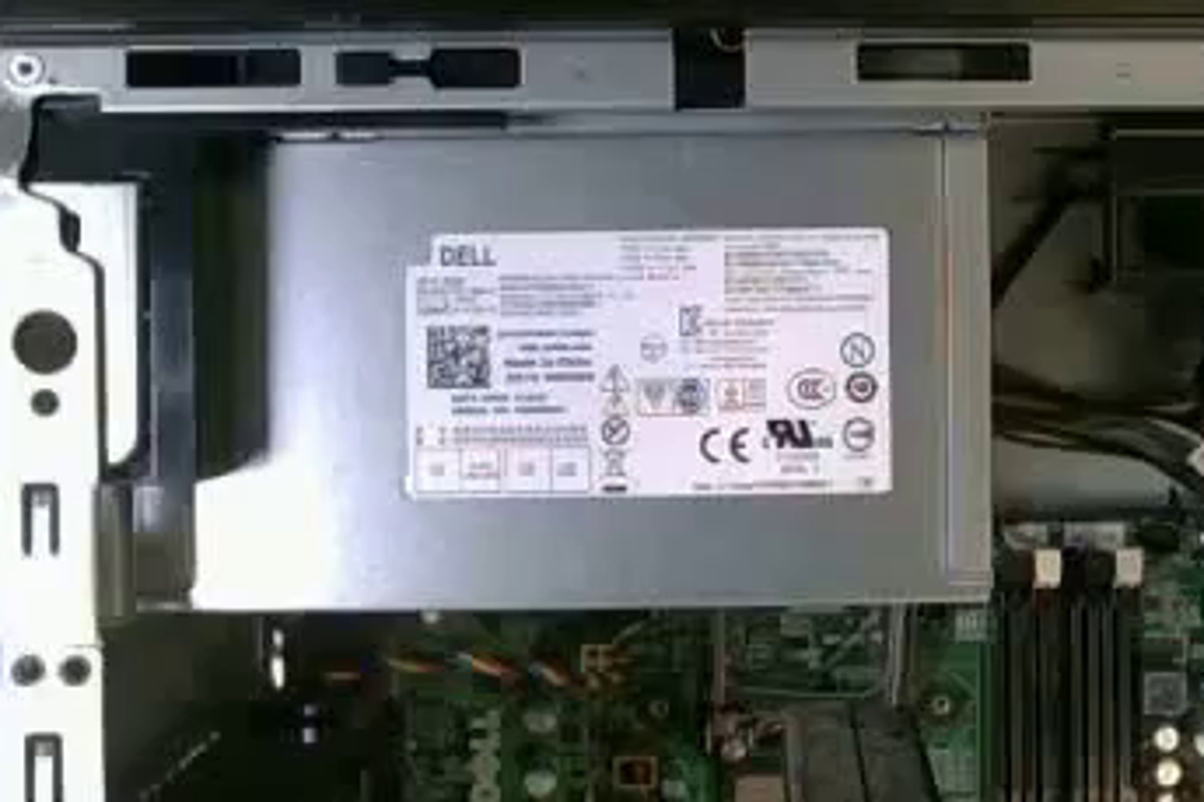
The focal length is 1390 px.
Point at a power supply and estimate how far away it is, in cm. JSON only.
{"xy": [617, 365], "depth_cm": 22.3}
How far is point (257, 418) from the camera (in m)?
0.222
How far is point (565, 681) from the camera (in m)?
0.365
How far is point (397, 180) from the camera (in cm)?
22.2
